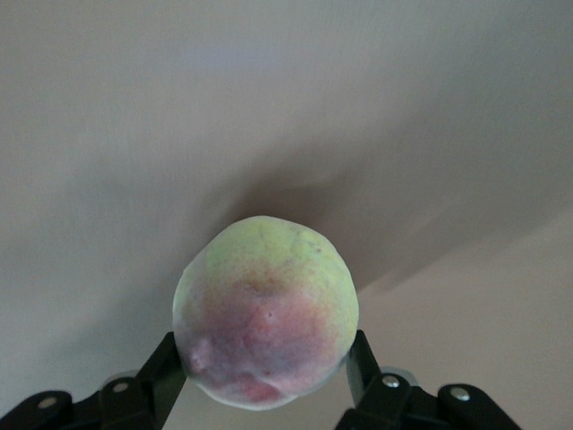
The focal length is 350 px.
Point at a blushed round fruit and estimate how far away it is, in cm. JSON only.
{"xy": [265, 302], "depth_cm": 12.0}
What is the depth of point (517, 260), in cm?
18.2
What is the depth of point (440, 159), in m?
0.161
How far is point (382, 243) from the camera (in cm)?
17.7
